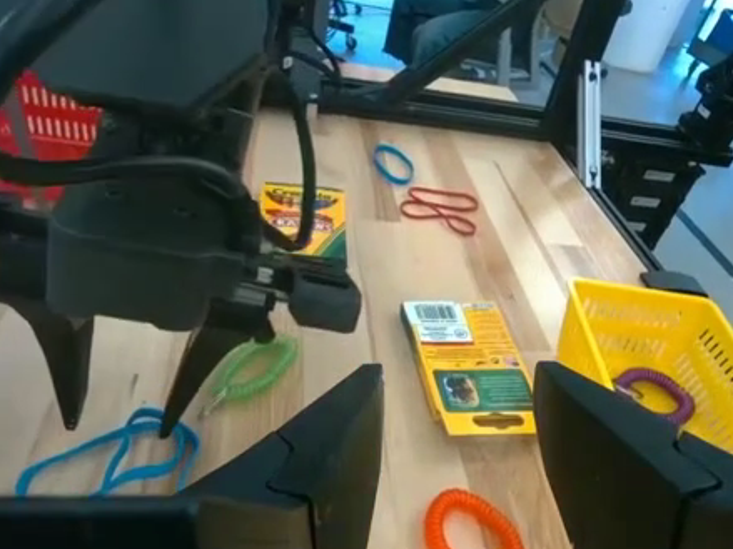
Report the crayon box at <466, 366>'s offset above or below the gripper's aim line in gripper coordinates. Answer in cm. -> Move the gripper 10.8 centimeters down.
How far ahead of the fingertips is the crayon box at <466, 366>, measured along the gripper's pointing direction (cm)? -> The crayon box at <466, 366>: 21.4 centimeters.
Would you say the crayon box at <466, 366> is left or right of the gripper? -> Right.
